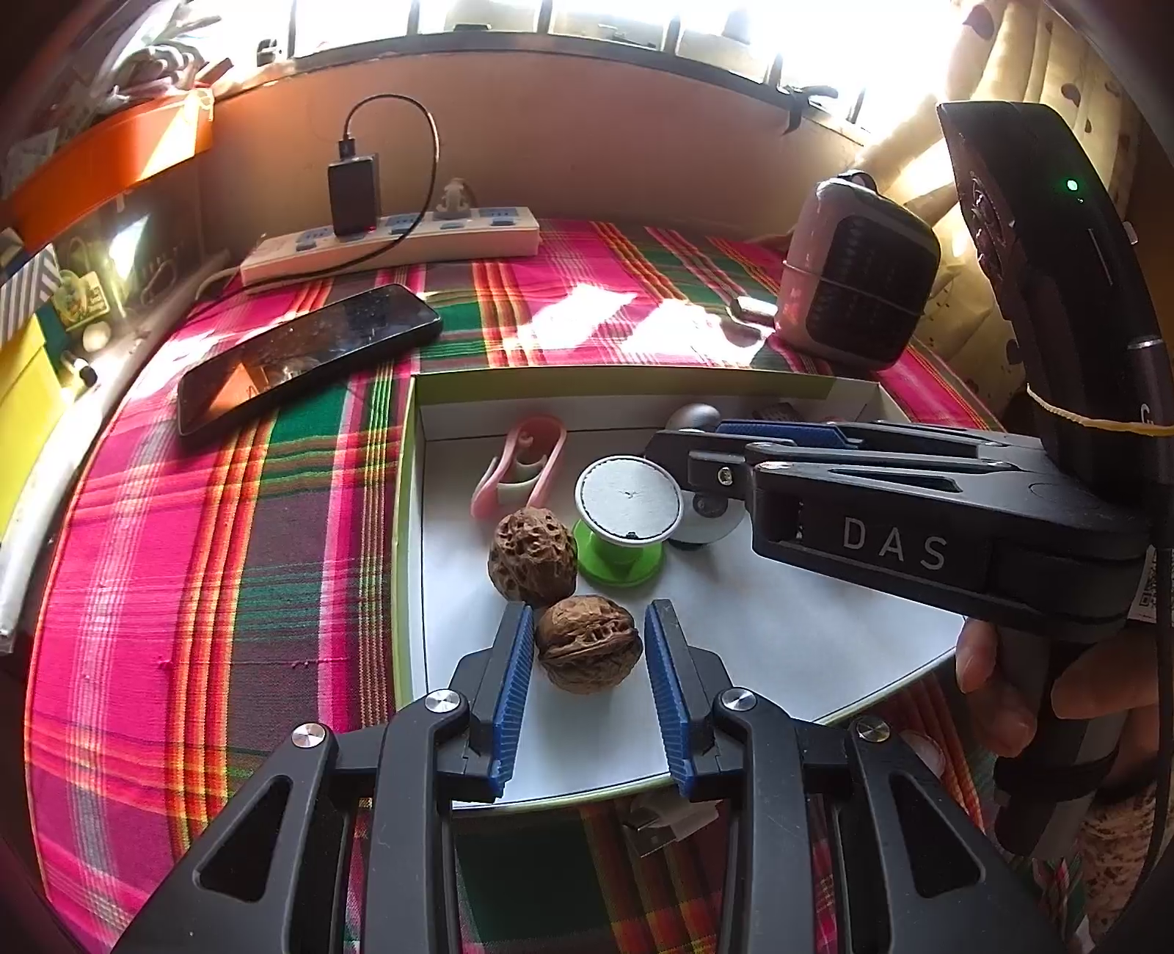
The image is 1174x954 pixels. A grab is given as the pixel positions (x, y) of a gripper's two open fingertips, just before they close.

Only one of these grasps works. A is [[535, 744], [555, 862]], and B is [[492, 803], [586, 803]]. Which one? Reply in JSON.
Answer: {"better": "A", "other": "too_narrow"}

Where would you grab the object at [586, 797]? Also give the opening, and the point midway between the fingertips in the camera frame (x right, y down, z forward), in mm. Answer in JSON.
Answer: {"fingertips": [[544, 757], [561, 846]], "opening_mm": 26, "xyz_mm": [-9, 79, 99]}

